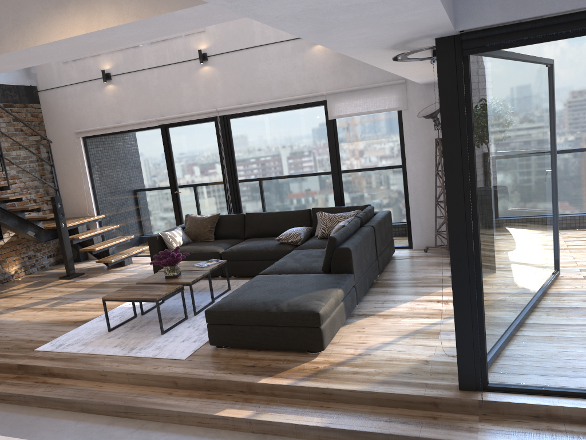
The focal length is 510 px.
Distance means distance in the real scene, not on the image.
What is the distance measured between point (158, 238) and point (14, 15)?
14.0ft

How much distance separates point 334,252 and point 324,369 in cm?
136

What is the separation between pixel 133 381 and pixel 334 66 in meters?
4.52

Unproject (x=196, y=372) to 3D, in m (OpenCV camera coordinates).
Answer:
(-0.72, 1.08, 3.77)

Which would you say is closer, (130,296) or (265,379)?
(265,379)

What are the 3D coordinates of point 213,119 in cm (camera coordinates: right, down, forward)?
(-116, -157, 737)

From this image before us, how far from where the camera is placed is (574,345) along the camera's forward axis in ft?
9.29

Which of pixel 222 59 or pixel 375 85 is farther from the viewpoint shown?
pixel 222 59

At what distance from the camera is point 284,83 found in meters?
6.81

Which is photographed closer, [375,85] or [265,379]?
[265,379]

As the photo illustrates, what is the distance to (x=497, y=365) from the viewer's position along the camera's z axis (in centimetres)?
301

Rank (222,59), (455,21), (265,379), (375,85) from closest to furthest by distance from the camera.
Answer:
(455,21), (265,379), (375,85), (222,59)

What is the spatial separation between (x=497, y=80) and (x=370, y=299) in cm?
269

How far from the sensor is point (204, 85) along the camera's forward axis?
724 cm

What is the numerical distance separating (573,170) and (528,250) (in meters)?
0.48

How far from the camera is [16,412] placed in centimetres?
394

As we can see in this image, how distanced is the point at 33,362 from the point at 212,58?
4605mm

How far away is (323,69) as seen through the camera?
6573mm

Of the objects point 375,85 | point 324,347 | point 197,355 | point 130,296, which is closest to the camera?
point 324,347

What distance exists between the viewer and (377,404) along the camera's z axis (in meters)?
3.20

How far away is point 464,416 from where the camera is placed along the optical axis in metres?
2.99

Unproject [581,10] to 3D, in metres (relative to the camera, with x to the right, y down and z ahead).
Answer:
(1.38, -1.04, 2.43)

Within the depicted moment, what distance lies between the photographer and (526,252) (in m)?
2.82
